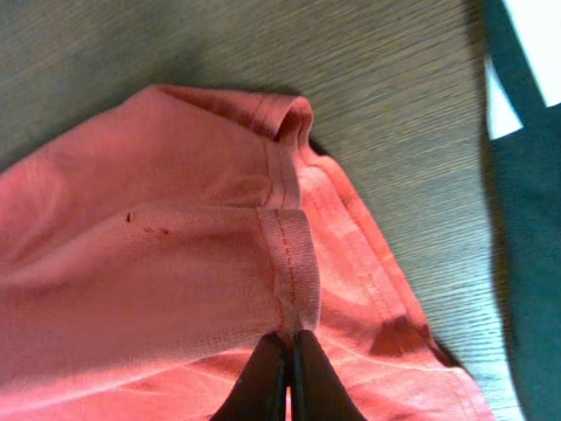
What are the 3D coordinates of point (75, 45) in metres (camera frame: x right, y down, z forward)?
(-0.120, -0.097, 0.222)

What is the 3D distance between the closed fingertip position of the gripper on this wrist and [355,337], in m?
0.141

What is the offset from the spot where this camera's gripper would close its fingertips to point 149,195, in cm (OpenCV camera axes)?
(-7.5, -4.3, 11.7)

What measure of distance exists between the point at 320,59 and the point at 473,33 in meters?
0.074

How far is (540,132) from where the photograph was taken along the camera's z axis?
0.173 meters

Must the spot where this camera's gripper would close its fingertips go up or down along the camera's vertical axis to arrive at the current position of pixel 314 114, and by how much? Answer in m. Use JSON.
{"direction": "up", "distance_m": 0.087}

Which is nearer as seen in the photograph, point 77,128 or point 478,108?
point 478,108

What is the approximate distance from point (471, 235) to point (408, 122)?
72mm

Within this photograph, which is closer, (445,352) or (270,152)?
(270,152)

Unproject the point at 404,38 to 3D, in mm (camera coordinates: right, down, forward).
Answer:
(62, -85, 186)

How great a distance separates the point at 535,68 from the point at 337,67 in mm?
91

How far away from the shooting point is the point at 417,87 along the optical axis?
0.191 meters

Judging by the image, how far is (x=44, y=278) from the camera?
242mm

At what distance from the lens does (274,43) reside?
7.84 inches

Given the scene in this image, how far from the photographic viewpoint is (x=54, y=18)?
220 millimetres

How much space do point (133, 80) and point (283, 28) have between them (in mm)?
92

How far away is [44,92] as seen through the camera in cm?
23.5

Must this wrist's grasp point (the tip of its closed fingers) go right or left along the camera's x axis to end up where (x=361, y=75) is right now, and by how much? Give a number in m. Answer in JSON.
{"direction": "right", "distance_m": 0.040}

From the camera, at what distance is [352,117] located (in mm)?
202

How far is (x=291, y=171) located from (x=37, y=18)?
0.177 meters

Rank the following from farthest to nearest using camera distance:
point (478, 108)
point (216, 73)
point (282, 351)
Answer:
point (216, 73)
point (478, 108)
point (282, 351)

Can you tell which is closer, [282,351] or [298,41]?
[282,351]

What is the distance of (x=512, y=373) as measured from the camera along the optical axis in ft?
0.734

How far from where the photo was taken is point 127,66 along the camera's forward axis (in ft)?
0.720

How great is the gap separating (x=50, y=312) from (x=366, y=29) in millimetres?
251

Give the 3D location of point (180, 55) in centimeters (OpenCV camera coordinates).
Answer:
(-5.6, -8.6, 21.1)

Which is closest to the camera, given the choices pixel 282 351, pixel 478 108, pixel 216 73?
pixel 282 351
